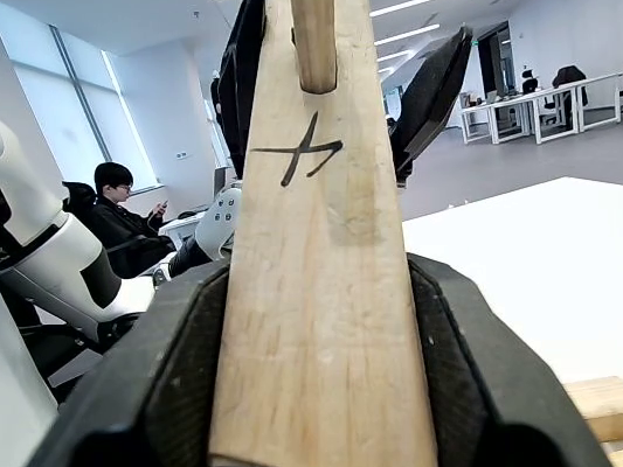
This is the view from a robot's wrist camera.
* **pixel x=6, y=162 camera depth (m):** 0.249
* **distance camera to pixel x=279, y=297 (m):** 0.081
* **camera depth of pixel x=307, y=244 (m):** 0.087
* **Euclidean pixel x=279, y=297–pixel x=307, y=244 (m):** 0.015
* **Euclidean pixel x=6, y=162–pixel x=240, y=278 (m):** 0.261
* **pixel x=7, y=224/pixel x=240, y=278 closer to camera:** pixel x=240, y=278
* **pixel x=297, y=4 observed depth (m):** 0.094
